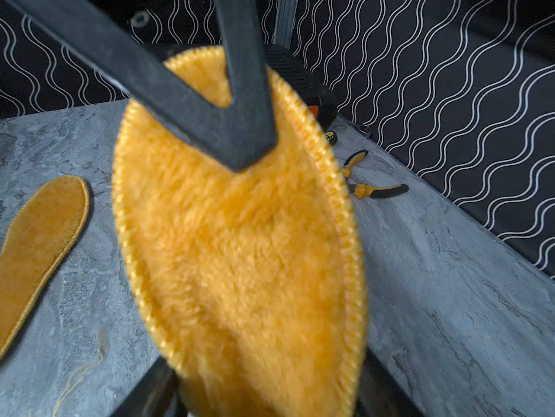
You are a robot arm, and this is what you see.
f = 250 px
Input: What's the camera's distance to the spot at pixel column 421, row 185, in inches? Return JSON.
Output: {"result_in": 19.1}
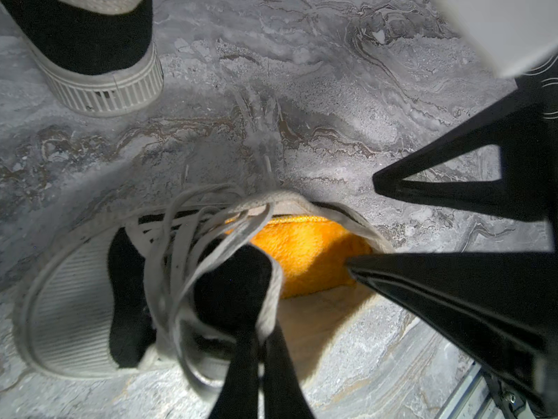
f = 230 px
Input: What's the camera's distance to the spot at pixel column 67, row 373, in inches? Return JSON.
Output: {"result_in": 5.5}
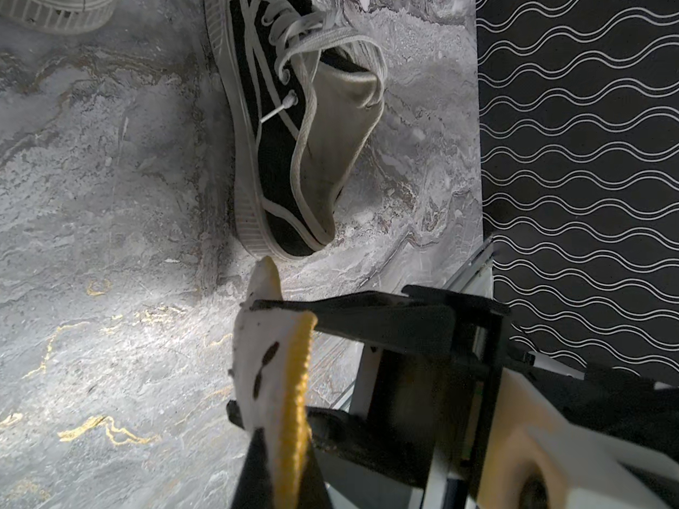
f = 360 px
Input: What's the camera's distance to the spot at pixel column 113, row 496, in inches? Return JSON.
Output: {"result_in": 9.7}
